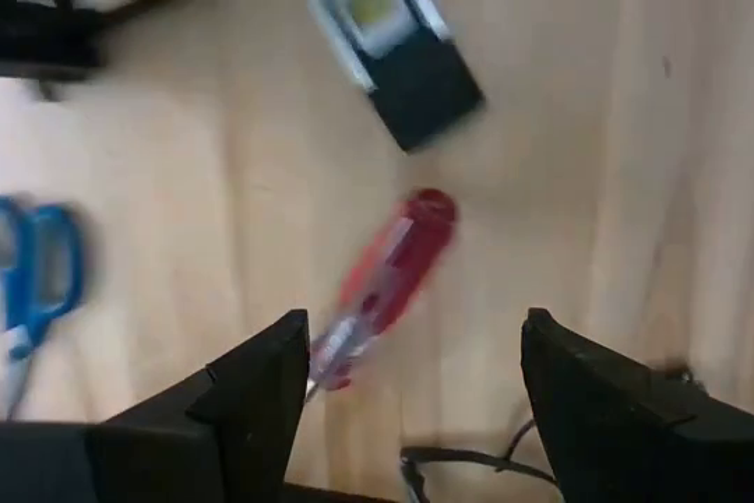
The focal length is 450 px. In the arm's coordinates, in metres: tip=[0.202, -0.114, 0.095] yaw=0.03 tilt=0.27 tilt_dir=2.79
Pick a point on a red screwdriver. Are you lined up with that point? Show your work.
Red screwdriver: pixel (388, 285)
Going straight down, the gripper lands at: (456, 243)
Gap right in the picture: about -0.028 m
Gap up in the picture: about -0.017 m
Picture right, in the arm's axes = (cos(yaw), sin(yaw)) = (cos(0.03), sin(0.03)) = (1.000, 0.030)
Picture up, in the arm's axes = (-sin(yaw), cos(yaw)) = (-0.030, 1.000)
Move = gap right * picture right + gap up * picture up = -0.028 * (1.000, 0.030) + (-0.017) * (-0.030, 1.000) = (-0.027, -0.018) m
Goal = tip + move = (0.202, -0.114) + (-0.027, -0.018) = (0.175, -0.132) m
Length of the move = sqrt((-0.027)^2 + (-0.018)^2) = 0.032 m
Lined up (within 0.02 m)? 0.032 >= 0.02, so no
